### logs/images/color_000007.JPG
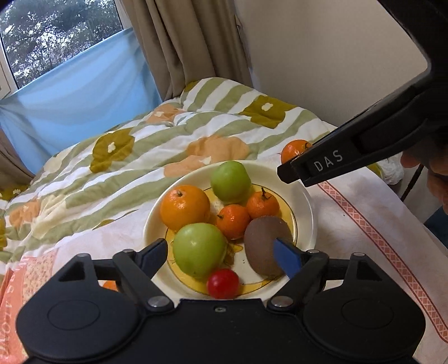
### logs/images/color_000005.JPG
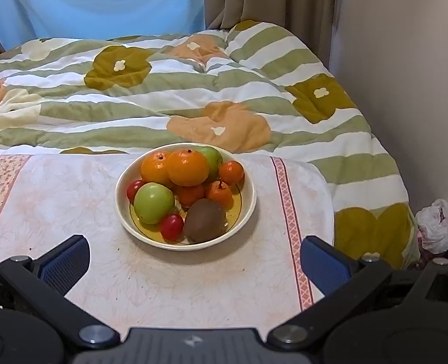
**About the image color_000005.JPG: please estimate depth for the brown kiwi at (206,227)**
40.8 centimeters

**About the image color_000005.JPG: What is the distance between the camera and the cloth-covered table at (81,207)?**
46.1 centimeters

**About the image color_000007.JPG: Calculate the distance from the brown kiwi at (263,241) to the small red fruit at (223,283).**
5.4 centimeters

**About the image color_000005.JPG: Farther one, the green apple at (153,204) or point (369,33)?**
point (369,33)

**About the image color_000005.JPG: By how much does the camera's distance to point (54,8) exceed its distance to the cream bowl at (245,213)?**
89.0 centimeters

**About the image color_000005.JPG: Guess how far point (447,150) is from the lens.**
79.5 centimeters

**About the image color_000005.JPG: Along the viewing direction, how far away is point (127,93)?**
97.6 centimeters

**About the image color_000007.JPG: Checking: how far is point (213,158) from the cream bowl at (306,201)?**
46.2 centimeters

